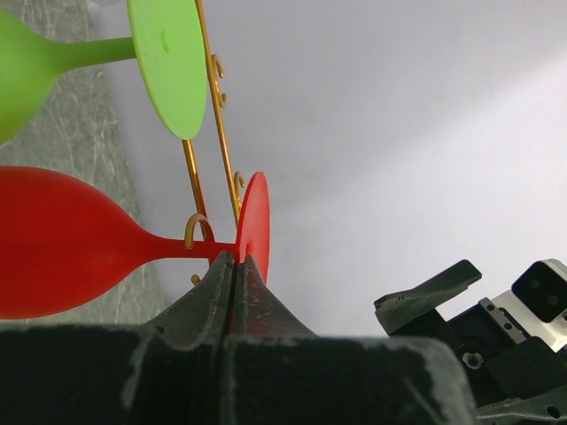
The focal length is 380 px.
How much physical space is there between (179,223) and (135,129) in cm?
21.5

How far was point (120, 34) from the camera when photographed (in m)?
0.718

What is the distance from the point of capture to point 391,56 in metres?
0.695

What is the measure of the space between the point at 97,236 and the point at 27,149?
42.8cm

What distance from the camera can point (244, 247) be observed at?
5.67 inches

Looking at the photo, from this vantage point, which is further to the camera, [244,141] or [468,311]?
[244,141]

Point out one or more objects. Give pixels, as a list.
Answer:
- red wine glass (13, 240)

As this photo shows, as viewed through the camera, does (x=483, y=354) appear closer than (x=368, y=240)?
Yes

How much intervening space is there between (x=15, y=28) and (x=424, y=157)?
70.4 centimetres

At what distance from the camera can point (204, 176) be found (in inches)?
30.86

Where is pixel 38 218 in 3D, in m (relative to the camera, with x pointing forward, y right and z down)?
(0.162, -0.109, 0.003)

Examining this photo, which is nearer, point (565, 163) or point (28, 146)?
point (28, 146)

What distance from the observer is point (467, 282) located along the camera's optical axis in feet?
1.141

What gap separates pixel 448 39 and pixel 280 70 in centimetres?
29.5

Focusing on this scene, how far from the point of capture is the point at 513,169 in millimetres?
745

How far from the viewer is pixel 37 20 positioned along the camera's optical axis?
1.749 feet

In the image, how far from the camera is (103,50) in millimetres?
151

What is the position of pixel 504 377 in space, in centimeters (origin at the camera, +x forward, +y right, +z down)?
(31.6, 17.6, 13.2)
